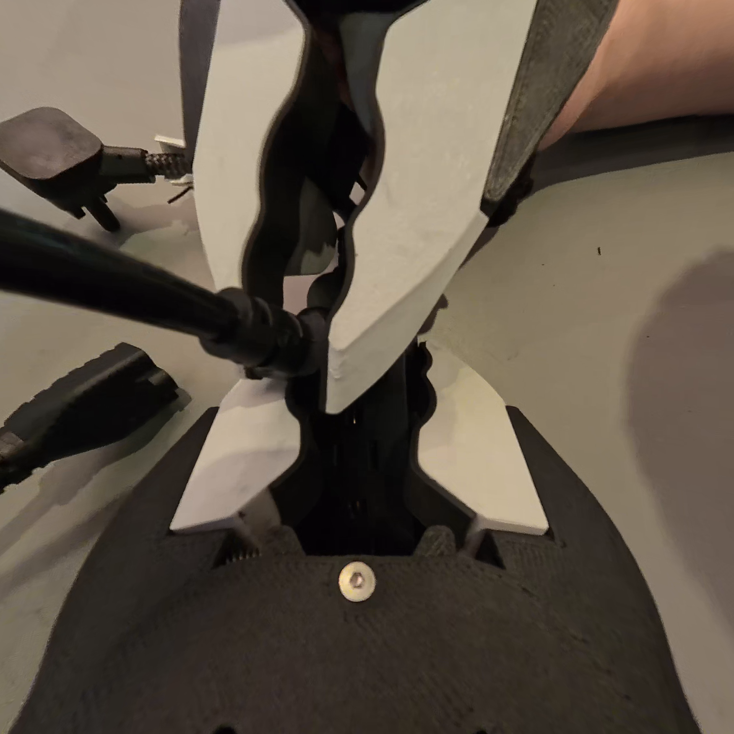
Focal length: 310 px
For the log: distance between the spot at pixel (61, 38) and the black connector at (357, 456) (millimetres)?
324 mm.
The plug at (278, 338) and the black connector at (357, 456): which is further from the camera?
The black connector.
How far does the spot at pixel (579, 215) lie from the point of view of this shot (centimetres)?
16.8 cm.
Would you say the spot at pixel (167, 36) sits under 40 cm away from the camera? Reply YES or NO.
YES.
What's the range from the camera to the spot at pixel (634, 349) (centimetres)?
15.0 cm.
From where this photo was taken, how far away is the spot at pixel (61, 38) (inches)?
7.8 in.
